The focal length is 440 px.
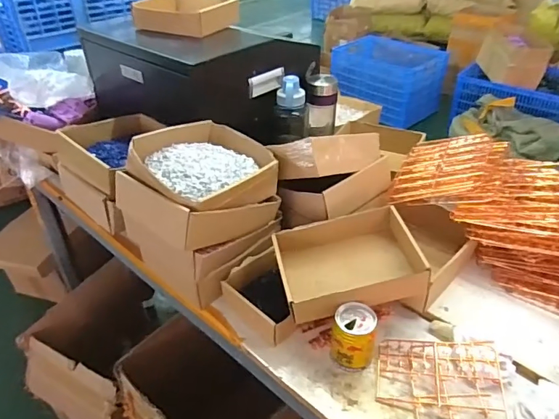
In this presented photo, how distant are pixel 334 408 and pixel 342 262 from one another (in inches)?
8.87

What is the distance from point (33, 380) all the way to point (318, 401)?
2.781 ft

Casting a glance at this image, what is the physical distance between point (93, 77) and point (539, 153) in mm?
1765

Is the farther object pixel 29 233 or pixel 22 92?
pixel 29 233

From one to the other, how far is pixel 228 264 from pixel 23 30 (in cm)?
87.9

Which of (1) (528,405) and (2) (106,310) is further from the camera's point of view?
(2) (106,310)

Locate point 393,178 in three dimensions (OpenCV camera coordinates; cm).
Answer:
(23.4, -6.3, 89.6)

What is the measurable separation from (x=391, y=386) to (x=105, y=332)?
885 millimetres

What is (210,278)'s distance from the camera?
721mm

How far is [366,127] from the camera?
1.110m

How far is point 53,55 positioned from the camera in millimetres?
1148

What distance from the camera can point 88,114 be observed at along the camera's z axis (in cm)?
107.2

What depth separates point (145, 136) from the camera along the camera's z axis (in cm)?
73.4

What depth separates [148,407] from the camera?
838 mm

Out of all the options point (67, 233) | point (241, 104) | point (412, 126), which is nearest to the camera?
point (241, 104)

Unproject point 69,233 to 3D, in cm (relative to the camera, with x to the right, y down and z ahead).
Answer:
(-69.4, 8.0, 143.8)

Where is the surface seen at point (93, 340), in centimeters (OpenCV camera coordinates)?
(-51.2, 36.0, 119.7)

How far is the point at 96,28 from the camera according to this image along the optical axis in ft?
4.037

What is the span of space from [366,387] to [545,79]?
2226 millimetres

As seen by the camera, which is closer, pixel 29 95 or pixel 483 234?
pixel 483 234

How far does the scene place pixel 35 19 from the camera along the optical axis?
113.5 centimetres

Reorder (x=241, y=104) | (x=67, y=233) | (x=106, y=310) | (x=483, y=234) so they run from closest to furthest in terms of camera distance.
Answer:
(x=483, y=234)
(x=241, y=104)
(x=106, y=310)
(x=67, y=233)

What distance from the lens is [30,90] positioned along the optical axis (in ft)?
3.162
